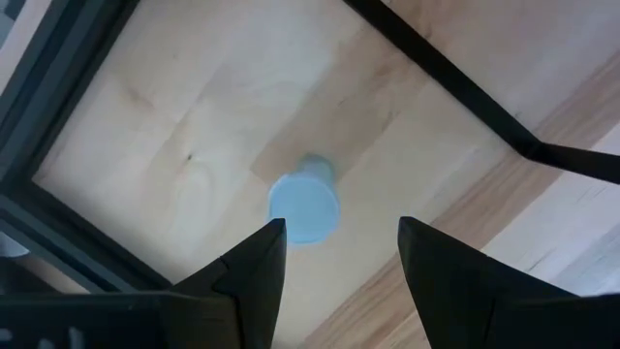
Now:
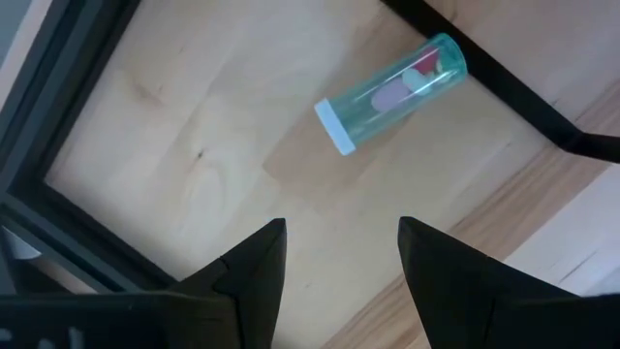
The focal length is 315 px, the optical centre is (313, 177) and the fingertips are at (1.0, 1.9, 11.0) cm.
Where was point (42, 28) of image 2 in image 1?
[40, 26]
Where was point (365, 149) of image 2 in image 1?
[348, 153]
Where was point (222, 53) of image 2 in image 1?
[213, 61]
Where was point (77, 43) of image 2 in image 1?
[73, 45]
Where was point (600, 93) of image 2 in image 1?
[555, 108]
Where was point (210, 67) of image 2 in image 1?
[201, 74]
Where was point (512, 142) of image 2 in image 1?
[480, 150]
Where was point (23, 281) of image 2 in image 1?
[11, 280]
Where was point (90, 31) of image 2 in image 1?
[87, 34]
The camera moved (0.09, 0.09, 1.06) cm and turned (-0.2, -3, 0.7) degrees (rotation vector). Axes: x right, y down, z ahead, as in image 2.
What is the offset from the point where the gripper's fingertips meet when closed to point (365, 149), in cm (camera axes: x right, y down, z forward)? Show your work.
In image 1: (348, 153)
Lens distortion: small
With the camera's turn undone = (348, 153) rotated by (0.2, 3, -0.7) degrees = (365, 151)
Shift in y = 151 - 149 = 2 px, too small to triangulate
Depth by eye ≈ 15.8 cm
Right of the camera = (x - centre x) × depth / focal length = (365 - 313) × 15.8 / 315 = 2.6 cm
Down from the camera = (y - centre y) × depth / focal length = (149 - 177) × 15.8 / 315 = -1.4 cm
From the fingertips = (right, down, depth) - fingertips = (2.6, -1.4, 15.8) - (1.0, 1.9, 11.0) = (1.6, -3.3, 4.8) cm
Between the fingers? no
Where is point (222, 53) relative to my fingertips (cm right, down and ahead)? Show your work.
In image 1: (213, 61)
Lens distortion: small
With the camera's turn undone = (213, 61) rotated by (0.2, 3, -0.7) degrees = (229, 63)
Shift in y = 63 - 53 = 10 px
Pixels from centre = 63 - 177 = -114 px
Depth = (focal length × move down - pixels from centre × move ahead) / shift = (315 × 0.09 - (-114) × 1.06) / 10 = (28.35 - (-120.84)) / 10 = 149.19 / 10 = 14.9 cm
Right of the camera = (x - centre x) × depth / focal length = (222 - 313) × 14.9 / 315 = -4.3 cm
Down from the camera = (y - centre y) × depth / focal length = (53 - 177) × 14.9 / 315 = -5.9 cm
From the fingertips = (right, down, depth) - fingertips = (-4.3, -5.9, 14.9) - (1.0, 1.9, 11.0) = (-5.3, -7.8, 3.9) cm
Between the fingers? no
